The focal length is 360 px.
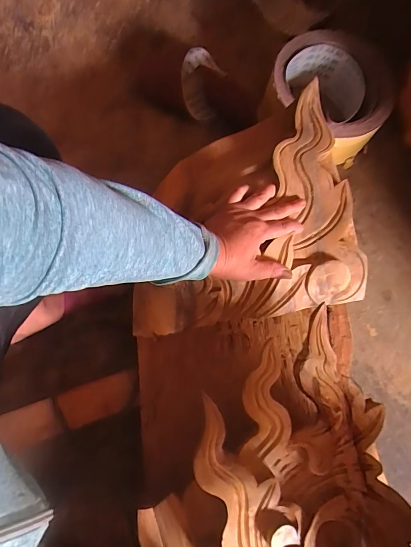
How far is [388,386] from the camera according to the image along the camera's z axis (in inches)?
24.36

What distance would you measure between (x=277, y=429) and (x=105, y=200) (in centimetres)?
30.9

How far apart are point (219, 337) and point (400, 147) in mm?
503

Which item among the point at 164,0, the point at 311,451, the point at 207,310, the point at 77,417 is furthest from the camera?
the point at 164,0

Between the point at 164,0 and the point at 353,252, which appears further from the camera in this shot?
the point at 164,0

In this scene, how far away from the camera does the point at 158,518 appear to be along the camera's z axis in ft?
1.362

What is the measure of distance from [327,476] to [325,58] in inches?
27.30

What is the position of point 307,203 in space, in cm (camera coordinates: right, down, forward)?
(13.7, -9.4, 48.3)

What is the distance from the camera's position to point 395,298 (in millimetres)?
650

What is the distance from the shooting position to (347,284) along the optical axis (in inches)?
18.97

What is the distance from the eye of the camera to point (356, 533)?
38.7cm

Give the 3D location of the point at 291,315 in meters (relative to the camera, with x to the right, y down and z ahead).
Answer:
(0.131, 0.064, 0.550)

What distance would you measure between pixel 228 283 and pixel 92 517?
423mm

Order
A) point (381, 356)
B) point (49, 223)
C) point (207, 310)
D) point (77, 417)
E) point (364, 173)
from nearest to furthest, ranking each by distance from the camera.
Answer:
point (49, 223)
point (207, 310)
point (77, 417)
point (381, 356)
point (364, 173)

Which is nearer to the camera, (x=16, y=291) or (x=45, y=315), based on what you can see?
(x=16, y=291)

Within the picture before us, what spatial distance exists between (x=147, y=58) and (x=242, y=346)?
620mm

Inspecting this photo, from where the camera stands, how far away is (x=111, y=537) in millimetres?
544

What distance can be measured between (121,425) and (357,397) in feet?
1.132

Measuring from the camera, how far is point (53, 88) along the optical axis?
78.8 cm

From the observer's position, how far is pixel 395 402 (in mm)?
613

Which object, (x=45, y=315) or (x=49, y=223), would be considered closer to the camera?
(x=49, y=223)

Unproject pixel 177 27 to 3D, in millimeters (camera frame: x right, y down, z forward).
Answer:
(-61, -536, 786)

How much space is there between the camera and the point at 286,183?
476 millimetres
